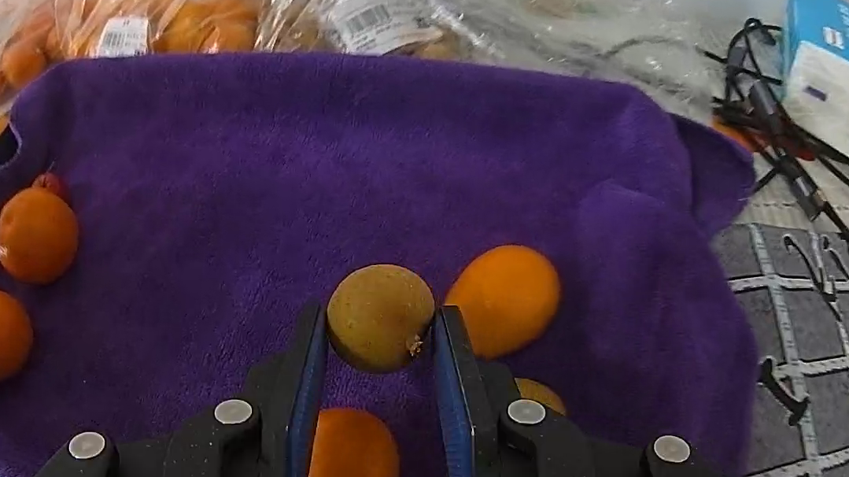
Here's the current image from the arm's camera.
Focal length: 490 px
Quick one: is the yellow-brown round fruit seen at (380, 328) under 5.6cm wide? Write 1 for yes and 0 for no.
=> 1
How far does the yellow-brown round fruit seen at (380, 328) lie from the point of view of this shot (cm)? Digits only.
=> 10.6
